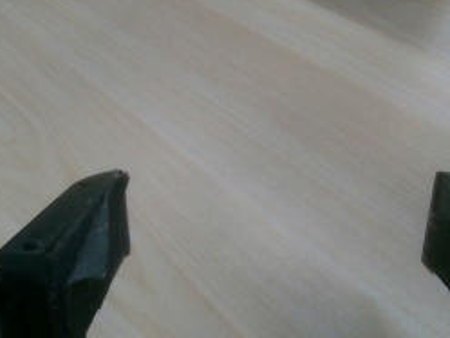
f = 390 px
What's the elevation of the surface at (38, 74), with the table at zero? 0.0 centimetres
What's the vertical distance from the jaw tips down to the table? 4.2 centimetres
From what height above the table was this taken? 14.0 centimetres
